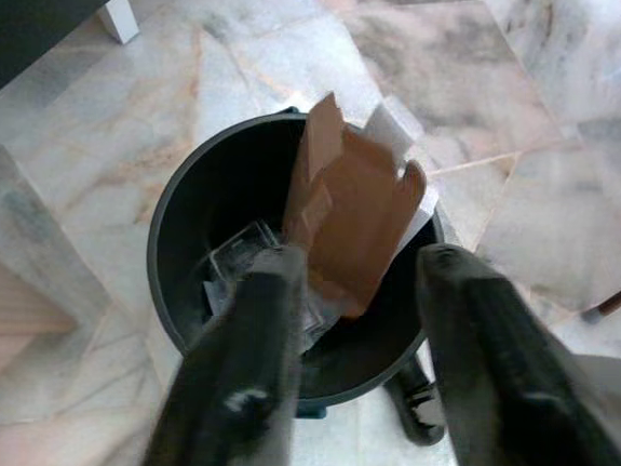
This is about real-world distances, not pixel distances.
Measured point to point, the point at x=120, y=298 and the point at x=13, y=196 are 22.2 cm apart.
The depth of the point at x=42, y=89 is 70.1 cm.
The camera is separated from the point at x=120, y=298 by 65.5 cm.
